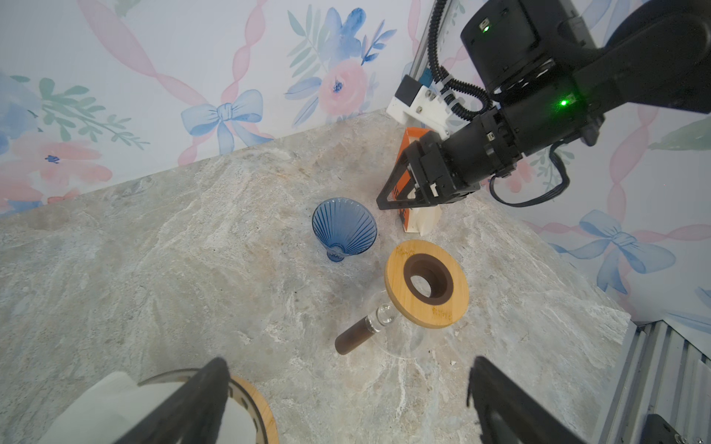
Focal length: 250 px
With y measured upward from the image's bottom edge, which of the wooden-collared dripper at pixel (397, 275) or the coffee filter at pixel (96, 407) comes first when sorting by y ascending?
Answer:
the coffee filter
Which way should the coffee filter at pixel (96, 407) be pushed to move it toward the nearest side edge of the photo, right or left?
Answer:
left
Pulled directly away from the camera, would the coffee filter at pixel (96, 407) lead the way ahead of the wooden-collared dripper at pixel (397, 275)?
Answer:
no
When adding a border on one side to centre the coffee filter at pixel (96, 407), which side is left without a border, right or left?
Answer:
right
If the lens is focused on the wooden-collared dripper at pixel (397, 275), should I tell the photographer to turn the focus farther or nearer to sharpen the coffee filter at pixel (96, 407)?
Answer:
nearer
